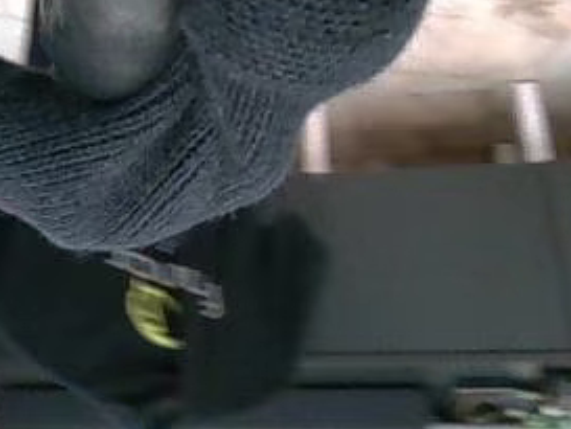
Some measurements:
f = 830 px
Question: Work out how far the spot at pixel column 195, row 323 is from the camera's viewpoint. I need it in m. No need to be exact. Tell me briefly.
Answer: I'd estimate 0.89 metres.

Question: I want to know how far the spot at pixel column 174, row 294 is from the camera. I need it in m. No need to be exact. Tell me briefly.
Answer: It's 0.88 metres away.

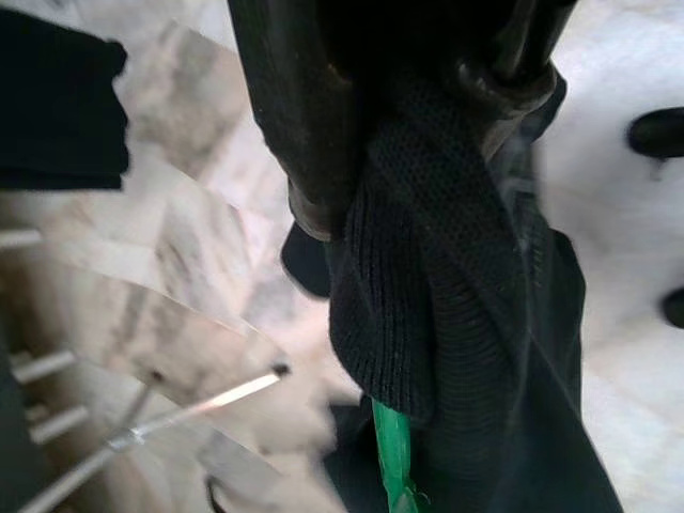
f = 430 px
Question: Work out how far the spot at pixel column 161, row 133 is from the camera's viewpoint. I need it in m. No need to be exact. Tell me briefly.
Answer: I'd estimate 1.03 metres.

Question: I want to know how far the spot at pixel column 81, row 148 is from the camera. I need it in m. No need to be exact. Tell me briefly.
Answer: It's 0.84 metres away.

